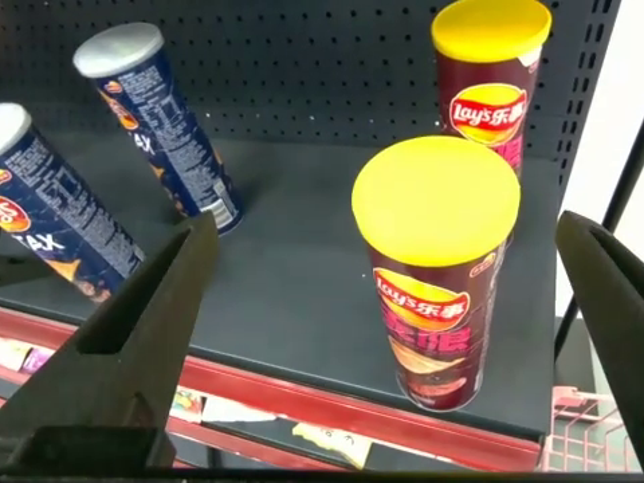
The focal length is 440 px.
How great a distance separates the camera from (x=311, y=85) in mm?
499

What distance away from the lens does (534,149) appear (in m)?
0.453

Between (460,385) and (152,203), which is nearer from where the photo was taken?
(460,385)

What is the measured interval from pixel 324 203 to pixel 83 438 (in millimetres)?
427

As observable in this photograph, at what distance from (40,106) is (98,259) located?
1.571 ft

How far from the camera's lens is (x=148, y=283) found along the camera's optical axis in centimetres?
9.7

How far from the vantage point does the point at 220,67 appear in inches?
20.58

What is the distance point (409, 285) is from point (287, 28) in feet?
1.254

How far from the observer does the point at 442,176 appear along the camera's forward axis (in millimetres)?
165

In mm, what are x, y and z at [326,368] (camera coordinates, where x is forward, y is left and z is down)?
(358, -4, 104)

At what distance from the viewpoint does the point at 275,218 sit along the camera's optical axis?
0.486 metres

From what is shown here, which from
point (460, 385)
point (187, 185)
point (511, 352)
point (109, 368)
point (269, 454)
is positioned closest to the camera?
point (109, 368)

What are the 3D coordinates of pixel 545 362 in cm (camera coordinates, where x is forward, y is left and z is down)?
(31.7, -16.7, 9.1)

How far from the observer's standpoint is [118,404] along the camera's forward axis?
0.074 m

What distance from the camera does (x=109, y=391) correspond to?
72 millimetres

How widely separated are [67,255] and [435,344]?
0.300 metres

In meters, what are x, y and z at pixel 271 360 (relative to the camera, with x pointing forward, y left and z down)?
(0.375, 0.042, 0.101)

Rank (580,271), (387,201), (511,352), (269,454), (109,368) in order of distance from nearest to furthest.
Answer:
(109,368) → (580,271) → (387,201) → (511,352) → (269,454)

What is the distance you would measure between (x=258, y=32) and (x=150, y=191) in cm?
24.0

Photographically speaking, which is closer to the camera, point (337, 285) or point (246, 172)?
point (337, 285)

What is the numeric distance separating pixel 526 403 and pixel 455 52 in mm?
240

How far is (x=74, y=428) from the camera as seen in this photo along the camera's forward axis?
6.5 centimetres
